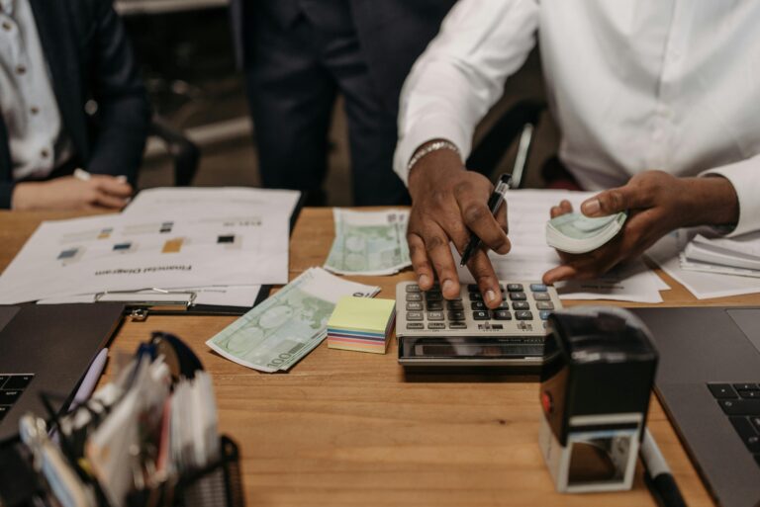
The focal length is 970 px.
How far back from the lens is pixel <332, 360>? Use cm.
86.8
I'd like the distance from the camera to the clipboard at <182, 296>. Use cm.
94.9
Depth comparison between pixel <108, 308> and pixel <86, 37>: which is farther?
pixel <86, 37>
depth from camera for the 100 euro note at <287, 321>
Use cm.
91.3
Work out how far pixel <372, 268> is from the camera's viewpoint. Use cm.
100.2
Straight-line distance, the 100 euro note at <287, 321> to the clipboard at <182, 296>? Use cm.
11.4
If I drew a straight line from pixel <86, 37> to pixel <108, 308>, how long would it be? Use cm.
60.2
